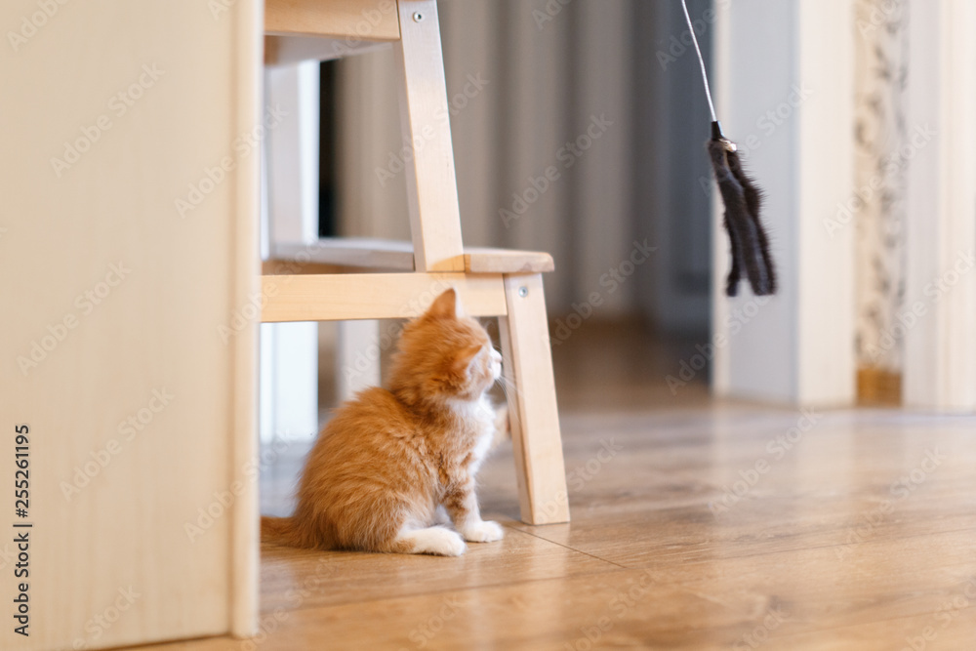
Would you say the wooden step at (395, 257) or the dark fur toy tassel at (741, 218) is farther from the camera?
the wooden step
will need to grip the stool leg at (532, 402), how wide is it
0.04 m
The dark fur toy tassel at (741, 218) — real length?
0.14 m
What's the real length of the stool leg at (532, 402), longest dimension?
0.22 m
